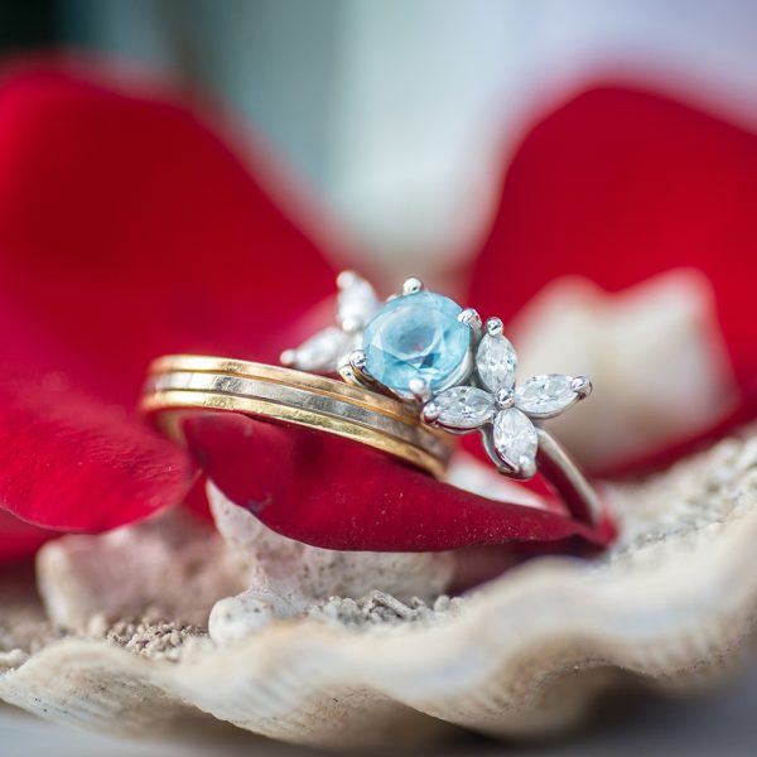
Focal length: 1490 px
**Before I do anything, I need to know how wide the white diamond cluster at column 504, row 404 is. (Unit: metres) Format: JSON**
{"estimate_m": 0.010}

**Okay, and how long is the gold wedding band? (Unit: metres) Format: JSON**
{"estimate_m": 0.020}

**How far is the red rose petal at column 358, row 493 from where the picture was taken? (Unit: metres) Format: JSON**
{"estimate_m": 0.091}

